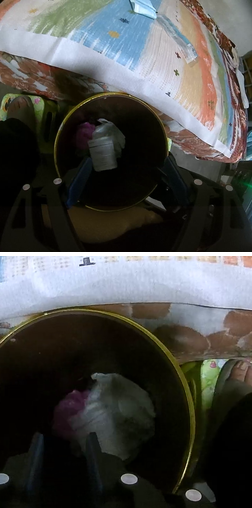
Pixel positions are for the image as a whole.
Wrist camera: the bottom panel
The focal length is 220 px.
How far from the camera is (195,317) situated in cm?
20.3

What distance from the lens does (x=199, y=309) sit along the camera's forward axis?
0.191 m

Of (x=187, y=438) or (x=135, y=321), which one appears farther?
(x=135, y=321)

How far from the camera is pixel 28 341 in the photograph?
0.233 meters

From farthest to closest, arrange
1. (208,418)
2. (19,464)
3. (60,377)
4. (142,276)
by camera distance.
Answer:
(208,418) > (60,377) > (142,276) > (19,464)

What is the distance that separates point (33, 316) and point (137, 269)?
120 mm

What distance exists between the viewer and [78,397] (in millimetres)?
395

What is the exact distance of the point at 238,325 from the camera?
0.657 ft

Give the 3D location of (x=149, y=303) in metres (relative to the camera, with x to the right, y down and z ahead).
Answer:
(0.025, -0.071, 0.191)

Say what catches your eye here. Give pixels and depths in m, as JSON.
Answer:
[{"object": "bag", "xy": [118, 410], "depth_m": 0.364}, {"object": "purple trash", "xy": [70, 407], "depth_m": 0.382}]

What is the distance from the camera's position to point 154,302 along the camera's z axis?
0.190 m

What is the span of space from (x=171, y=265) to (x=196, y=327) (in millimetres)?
76

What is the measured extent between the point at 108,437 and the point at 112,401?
6.2 cm

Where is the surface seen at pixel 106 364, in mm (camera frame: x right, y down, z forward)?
(-31, -28, 354)

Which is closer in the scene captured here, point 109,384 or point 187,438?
point 187,438

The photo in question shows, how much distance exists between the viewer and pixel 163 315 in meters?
0.206

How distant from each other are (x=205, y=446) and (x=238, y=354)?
0.206 meters

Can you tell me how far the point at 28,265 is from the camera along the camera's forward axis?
165 millimetres
